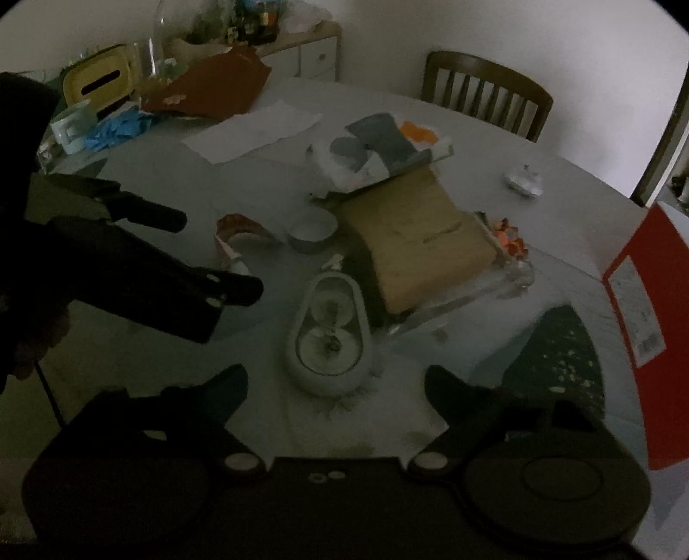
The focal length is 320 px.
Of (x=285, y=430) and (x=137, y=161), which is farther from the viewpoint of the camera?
(x=137, y=161)

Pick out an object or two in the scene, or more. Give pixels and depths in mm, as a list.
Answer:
- flat brown cardboard parcel [414,241]: 205 mm

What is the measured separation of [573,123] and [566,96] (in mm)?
107

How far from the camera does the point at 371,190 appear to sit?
0.24 m

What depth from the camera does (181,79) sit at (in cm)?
39.7

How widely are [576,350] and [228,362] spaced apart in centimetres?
25.6

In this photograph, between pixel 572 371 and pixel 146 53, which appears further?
pixel 146 53

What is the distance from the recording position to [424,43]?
0.82 meters

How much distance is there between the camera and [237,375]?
0.12 m

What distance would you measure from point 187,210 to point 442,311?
0.781ft

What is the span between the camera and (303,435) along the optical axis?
16.3cm

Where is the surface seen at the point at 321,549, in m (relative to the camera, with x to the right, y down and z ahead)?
(-0.002, 0.036, 0.035)

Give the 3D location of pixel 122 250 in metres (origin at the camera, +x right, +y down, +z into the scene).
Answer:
(-0.091, -0.018, 0.111)

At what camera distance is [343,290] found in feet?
0.68

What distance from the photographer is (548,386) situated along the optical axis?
0.18 metres

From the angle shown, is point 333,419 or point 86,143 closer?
point 333,419

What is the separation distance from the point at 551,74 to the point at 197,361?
1.23 meters

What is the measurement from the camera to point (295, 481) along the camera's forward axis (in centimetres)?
5.1
